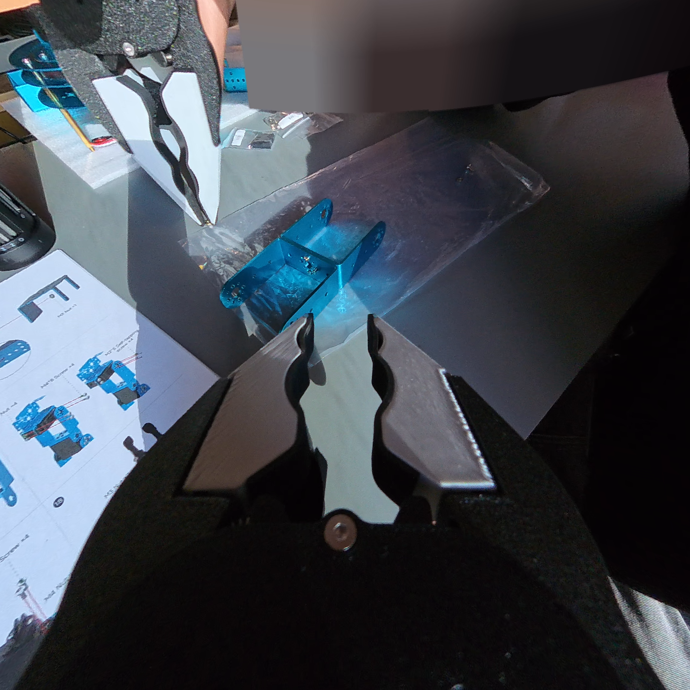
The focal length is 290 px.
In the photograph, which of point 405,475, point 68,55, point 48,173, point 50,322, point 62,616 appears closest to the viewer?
point 62,616

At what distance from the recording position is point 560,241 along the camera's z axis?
0.24 metres

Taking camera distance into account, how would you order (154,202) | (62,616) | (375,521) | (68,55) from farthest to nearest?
(154,202)
(68,55)
(375,521)
(62,616)

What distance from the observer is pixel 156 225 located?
0.27 m

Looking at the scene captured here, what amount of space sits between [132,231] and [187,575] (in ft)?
1.01

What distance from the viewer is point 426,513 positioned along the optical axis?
58 mm

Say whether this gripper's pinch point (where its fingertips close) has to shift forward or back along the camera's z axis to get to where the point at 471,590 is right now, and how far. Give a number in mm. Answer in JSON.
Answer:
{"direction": "back", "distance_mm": 108}

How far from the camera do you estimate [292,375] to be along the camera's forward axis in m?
0.10

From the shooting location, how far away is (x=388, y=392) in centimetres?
9.2

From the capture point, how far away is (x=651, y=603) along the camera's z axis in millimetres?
195

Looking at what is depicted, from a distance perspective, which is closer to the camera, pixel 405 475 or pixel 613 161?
pixel 405 475

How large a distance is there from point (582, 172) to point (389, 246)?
220 millimetres

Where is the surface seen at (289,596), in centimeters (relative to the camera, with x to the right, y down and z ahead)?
(-0.8, 3.8, 4.4)

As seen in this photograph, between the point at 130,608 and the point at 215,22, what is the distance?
0.30 m

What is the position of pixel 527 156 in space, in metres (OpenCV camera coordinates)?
(0.190, -0.197, 0.302)

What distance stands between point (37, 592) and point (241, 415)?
0.16 meters

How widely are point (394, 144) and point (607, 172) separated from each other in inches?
8.39

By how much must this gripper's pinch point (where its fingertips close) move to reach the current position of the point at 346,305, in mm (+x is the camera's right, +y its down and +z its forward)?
(1, -15, 64)

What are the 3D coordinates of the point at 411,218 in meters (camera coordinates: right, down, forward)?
(0.060, -0.114, 0.262)

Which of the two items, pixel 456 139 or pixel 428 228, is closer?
pixel 428 228

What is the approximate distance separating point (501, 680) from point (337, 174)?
34.1 cm

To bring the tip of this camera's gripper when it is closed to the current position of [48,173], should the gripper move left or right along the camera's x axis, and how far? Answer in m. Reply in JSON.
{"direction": "left", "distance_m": 0.319}

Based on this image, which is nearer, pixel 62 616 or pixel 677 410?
pixel 62 616

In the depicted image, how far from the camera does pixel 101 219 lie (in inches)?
10.75

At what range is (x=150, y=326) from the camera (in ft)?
0.69

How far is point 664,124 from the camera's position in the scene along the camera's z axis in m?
0.32

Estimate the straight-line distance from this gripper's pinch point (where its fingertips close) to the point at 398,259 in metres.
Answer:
0.11
